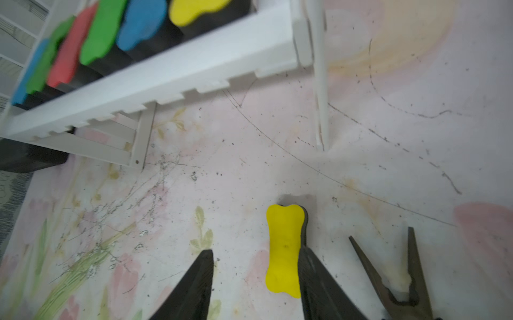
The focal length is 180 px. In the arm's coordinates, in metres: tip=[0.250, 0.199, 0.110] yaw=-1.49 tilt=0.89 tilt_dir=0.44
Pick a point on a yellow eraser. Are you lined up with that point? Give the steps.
Yellow eraser: pixel (287, 219)
Spot straight below the gripper: (288, 246)
Error right in the image ≈ 0.001 m
Error up in the image ≈ 0.022 m
Image right, in the arm's axes = (cos(yaw), sin(yaw)) = (cos(-1.49), sin(-1.49)) = (0.081, -0.997)
Image up, in the arm's axes = (-sin(yaw), cos(yaw)) = (0.997, 0.081)
Move = error right × image right + error up × image up = 0.001 × (0.081, -0.997) + 0.022 × (0.997, 0.081) = (0.022, 0.001) m
Target = tip + move = (0.250, 0.199) + (0.022, 0.001) = (0.272, 0.200) m
Length of the move = √(0.022² + 0.001²) = 0.022 m
Lined up (within 0.02 m)? 0.022 ≥ 0.02, so no
